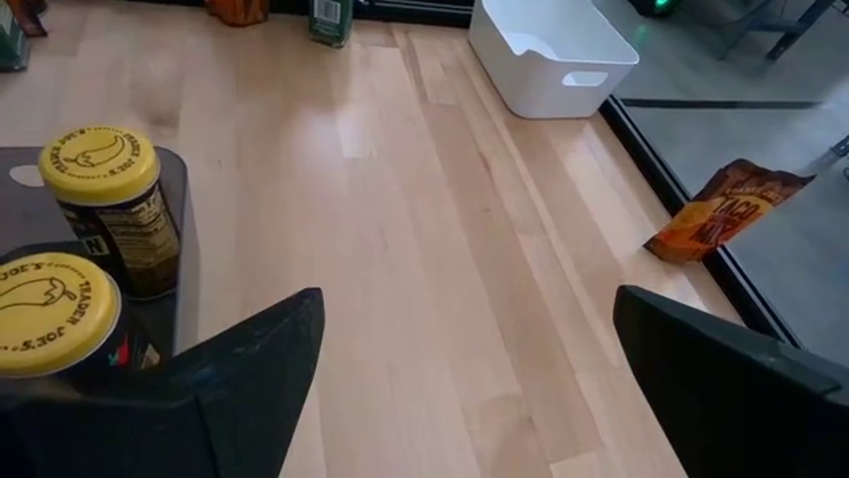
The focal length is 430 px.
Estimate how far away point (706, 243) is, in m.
0.397
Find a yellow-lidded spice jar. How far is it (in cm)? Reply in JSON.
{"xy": [98, 163], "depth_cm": 20.7}
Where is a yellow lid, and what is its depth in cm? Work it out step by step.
Pixel: (60, 298)
Edges: (60, 252), (60, 369)
Size in pixels = 369 - 252 = 117 px
Physical size ≈ 4.8 cm
Distance from the camera = focal length × physical size / size in pixels = 430 × 4.8 / 117 = 17.6 cm
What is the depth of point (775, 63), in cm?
313.0
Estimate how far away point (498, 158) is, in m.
0.454
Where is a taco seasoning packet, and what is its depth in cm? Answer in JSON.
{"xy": [747, 187], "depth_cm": 34.8}
